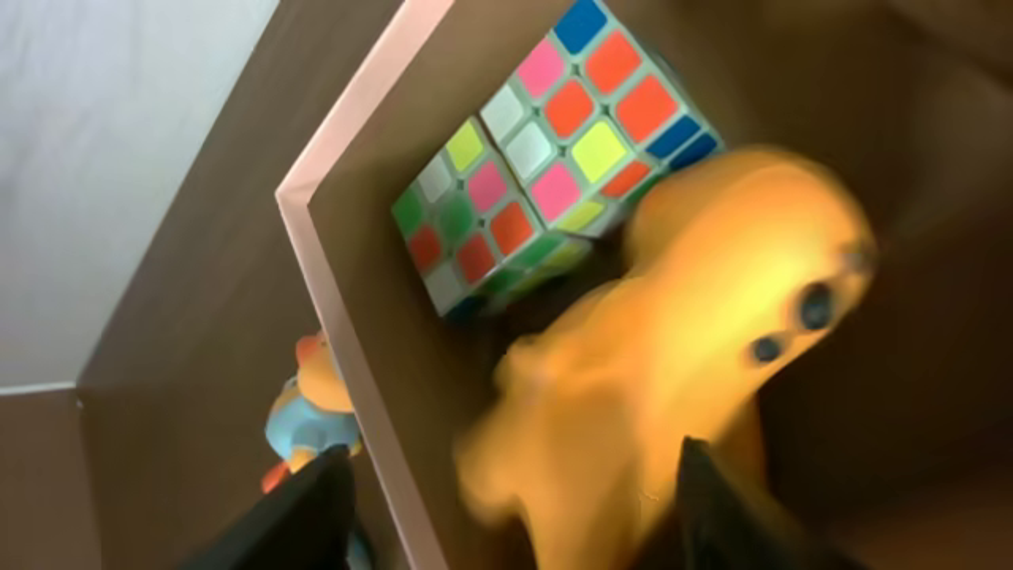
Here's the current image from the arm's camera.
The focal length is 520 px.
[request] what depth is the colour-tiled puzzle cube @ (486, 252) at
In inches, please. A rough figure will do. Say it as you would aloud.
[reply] Seven inches.
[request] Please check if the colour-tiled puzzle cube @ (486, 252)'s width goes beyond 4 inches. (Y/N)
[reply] N.
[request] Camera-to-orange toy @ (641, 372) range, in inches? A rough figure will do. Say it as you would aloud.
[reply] Five inches.
